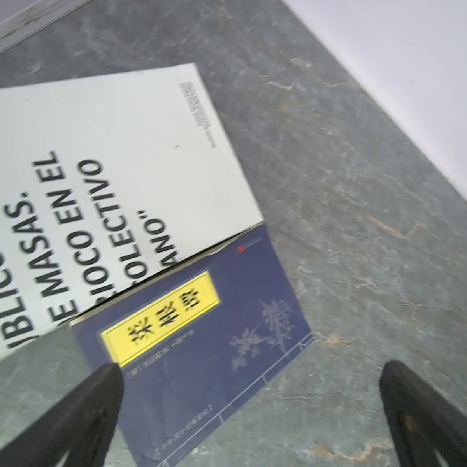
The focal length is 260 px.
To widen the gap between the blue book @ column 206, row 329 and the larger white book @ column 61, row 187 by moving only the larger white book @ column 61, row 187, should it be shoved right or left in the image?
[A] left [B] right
[A]
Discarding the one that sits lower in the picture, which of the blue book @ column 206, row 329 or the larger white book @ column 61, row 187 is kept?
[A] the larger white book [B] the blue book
[A]
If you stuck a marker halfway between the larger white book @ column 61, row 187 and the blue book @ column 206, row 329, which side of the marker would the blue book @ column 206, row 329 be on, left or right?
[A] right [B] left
[A]
